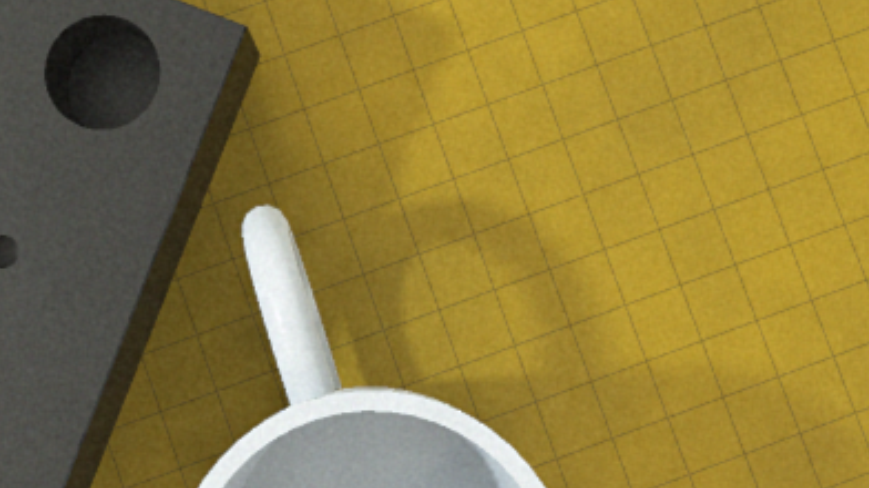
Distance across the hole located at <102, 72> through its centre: 2.6 cm
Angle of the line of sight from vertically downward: 3°
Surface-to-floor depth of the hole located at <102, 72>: 3.0 cm
